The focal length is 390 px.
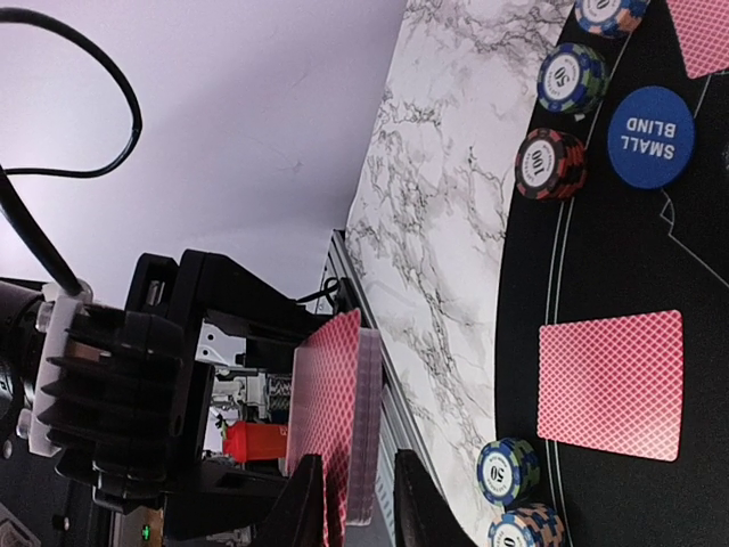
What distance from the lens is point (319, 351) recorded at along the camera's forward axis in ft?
0.41

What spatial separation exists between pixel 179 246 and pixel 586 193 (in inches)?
24.20

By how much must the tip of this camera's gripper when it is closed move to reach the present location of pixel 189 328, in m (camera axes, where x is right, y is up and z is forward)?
(-0.062, 0.031, 0.041)

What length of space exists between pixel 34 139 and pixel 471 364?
66.5 centimetres

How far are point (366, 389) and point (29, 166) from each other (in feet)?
2.23

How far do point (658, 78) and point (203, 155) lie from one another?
561 millimetres

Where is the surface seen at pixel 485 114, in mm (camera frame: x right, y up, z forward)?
(98, 117, 269)

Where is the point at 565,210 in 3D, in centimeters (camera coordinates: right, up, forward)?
(11.4, 3.3, 19.0)

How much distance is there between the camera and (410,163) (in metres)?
0.39

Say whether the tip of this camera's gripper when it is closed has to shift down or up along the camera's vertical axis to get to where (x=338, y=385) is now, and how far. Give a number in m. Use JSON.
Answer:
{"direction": "up", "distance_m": 0.022}

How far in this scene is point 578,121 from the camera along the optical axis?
0.18 metres

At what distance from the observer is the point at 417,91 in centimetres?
38.3

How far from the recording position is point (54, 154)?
18.51 inches

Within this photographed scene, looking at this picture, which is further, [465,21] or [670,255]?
[465,21]

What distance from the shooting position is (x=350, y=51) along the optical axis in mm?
494

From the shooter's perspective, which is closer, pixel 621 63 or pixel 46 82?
pixel 621 63

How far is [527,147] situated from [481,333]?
0.421 feet

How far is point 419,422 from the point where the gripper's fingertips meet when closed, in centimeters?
25.5

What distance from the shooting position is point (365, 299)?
492 mm

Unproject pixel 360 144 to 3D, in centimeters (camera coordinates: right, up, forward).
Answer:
(0.8, 19.5, 58.5)

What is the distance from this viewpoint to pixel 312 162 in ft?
1.94

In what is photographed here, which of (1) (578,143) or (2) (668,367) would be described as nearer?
(2) (668,367)

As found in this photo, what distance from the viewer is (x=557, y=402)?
18.2 centimetres

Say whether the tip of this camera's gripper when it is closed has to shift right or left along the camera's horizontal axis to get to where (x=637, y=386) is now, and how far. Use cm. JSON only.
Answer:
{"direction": "right", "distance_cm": 12.3}

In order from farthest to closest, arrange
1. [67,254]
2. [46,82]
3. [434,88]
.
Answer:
[67,254] → [46,82] → [434,88]

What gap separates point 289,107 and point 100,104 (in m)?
0.28

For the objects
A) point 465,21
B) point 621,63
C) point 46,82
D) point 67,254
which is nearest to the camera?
point 621,63
